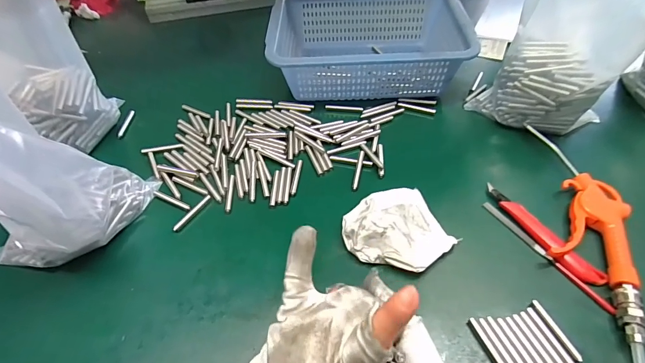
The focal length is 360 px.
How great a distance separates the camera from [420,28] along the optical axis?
67.2cm

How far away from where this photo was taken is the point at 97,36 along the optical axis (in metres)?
0.866

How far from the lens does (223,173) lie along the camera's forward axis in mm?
489

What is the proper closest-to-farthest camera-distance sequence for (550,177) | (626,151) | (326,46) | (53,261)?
(53,261), (550,177), (626,151), (326,46)

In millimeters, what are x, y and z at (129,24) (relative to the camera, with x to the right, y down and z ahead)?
(-452, -368, 862)

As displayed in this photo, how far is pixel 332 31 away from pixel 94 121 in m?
0.433

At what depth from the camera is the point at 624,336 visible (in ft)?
1.069

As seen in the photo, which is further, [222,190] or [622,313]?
[222,190]

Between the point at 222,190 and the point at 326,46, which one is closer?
the point at 222,190

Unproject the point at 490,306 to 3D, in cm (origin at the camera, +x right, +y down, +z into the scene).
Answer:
(16.5, 12.3, 35.3)

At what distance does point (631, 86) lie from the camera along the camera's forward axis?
55.0 centimetres

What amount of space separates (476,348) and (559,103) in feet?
1.083

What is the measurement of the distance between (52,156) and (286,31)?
40.4cm

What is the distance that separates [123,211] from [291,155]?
21.7 centimetres

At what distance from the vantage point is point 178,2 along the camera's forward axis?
2.676 feet

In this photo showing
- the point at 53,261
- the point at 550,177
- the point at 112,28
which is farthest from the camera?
the point at 112,28

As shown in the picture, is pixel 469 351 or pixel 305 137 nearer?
pixel 469 351

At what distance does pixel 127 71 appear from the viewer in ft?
2.696

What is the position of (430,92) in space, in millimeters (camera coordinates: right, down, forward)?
(173, -143, 576)

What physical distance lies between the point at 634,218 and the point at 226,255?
58.8 centimetres

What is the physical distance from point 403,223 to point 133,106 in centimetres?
64.7

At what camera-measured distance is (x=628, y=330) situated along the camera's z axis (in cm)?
32.2

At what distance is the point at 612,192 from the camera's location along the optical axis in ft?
1.400
